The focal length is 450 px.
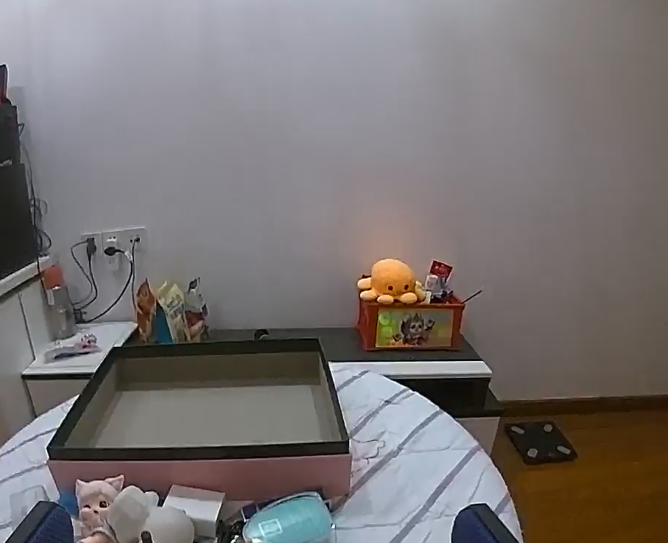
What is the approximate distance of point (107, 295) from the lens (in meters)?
1.49

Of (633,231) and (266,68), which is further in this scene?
(633,231)

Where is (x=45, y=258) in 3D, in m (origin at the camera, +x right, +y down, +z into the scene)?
(-1.003, -0.095, 1.382)

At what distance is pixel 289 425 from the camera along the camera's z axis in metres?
0.48

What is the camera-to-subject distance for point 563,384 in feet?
5.84

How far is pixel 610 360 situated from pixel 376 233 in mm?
1235

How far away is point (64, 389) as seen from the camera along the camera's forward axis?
1.17 m

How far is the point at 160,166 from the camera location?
1431mm

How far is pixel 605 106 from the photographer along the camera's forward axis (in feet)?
4.99

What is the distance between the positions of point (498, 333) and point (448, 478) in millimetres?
1402

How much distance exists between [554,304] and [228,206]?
4.239 feet

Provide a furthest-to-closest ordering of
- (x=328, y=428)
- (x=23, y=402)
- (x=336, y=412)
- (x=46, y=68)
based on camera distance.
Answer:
(x=46, y=68) → (x=23, y=402) → (x=328, y=428) → (x=336, y=412)

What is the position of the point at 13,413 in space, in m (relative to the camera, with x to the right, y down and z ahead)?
(-0.963, 0.387, 1.073)

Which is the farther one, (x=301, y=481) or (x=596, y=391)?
(x=596, y=391)

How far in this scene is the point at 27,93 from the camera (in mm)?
1295

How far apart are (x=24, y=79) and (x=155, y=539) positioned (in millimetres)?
1684

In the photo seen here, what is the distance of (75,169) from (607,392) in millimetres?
2397

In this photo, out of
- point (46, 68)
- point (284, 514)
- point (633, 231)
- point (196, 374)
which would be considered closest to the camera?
point (284, 514)

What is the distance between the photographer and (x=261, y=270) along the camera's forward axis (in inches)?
60.91

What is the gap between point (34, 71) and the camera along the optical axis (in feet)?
4.20

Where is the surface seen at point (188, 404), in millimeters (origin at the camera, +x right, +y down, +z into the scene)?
(-175, 158, 512)

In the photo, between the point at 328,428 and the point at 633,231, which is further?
the point at 633,231

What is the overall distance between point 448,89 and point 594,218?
2.495ft
